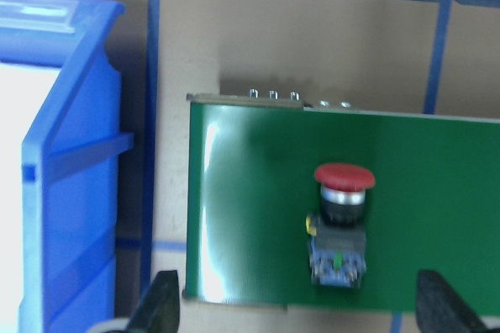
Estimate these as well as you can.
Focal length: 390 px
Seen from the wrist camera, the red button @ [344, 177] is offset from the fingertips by 3.7 cm to the right.
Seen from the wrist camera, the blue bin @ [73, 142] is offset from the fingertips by 14.0 cm to the left.
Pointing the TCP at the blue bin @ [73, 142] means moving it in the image up.
